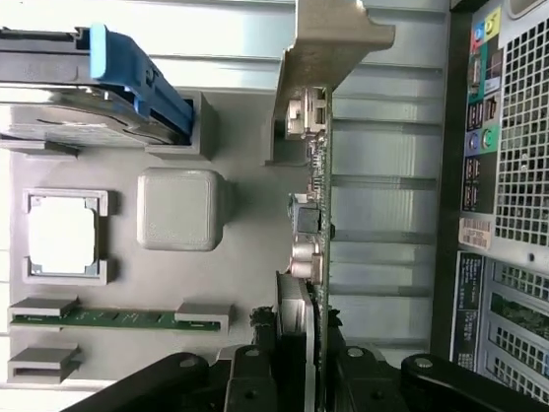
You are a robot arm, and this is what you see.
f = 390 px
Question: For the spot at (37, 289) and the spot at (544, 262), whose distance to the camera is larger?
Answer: spot at (37, 289)

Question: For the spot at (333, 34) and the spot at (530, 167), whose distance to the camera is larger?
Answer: spot at (530, 167)

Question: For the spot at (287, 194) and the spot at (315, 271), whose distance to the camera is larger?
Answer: spot at (287, 194)

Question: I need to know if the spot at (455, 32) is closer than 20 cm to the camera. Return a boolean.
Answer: False

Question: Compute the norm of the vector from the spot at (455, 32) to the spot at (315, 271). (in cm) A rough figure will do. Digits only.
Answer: 22

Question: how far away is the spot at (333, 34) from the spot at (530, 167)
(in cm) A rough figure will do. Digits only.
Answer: 16

